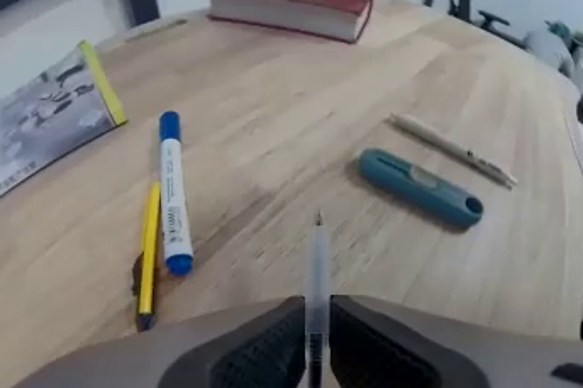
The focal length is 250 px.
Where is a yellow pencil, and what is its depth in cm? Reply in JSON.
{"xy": [148, 249], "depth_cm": 13.6}
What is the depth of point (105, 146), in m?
0.197
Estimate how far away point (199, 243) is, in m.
0.155
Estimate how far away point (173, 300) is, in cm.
13.0
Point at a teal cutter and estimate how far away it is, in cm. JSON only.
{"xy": [419, 190], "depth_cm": 18.6}
